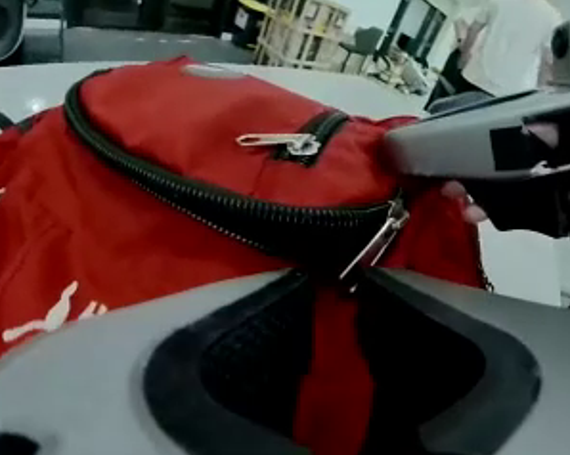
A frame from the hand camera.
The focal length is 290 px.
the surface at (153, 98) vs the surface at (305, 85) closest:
The surface at (153, 98)
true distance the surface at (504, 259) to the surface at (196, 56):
287.6 centimetres
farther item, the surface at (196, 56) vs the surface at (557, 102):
The surface at (196, 56)
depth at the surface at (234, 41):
299.4 centimetres
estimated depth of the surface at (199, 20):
269.3 centimetres
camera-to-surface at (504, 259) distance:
33.6 centimetres
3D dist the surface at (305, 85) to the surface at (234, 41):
314.0 centimetres
